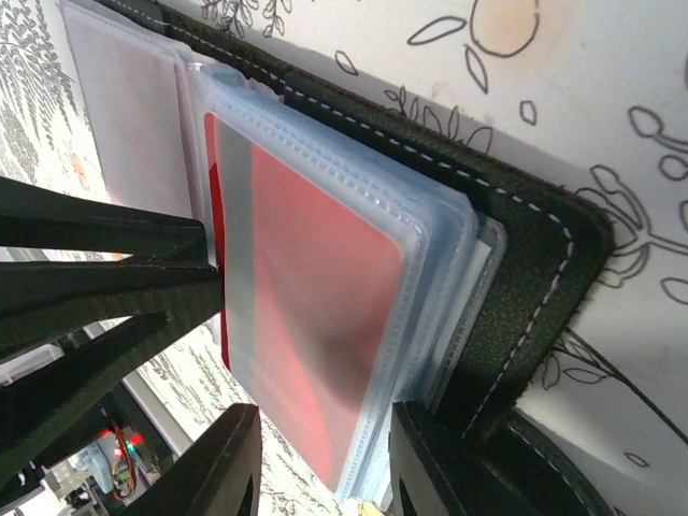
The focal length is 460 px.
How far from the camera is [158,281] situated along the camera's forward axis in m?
0.11

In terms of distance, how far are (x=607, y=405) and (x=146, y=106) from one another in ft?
0.39

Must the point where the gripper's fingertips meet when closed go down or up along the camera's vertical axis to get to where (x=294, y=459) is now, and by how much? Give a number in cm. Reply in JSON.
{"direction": "down", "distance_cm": 3.9}

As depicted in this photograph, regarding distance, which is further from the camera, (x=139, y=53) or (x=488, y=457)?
(x=139, y=53)

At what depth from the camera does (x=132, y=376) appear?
32.6 centimetres

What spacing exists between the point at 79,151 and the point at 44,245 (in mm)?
109

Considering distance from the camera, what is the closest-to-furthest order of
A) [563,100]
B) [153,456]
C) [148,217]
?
[563,100], [148,217], [153,456]

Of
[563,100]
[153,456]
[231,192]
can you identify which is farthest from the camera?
[153,456]

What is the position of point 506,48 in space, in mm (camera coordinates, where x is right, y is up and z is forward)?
(20, 26, 59)

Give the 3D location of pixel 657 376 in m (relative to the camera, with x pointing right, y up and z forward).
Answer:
(0.041, -0.016, 0.062)

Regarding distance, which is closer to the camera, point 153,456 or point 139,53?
point 139,53

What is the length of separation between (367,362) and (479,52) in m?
0.06

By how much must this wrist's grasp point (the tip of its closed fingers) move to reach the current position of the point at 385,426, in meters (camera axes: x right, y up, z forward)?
(0.011, 0.000, 0.002)

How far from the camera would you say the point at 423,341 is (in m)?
0.08

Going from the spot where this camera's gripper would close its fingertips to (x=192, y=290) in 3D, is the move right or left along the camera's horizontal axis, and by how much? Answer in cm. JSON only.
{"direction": "left", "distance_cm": 3.5}

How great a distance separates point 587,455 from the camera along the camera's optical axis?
7.5cm

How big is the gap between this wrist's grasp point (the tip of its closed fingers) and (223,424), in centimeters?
2.5

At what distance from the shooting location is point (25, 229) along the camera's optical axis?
0.10m

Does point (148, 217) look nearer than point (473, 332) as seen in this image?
No

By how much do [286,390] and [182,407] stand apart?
163 millimetres

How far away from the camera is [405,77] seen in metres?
0.07

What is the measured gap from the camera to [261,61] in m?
0.09

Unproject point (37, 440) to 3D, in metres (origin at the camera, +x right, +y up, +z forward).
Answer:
(-0.077, -0.045, 0.110)

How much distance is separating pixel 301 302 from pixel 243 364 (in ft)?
0.16

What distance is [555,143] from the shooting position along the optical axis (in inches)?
2.34

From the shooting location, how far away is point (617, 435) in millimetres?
70
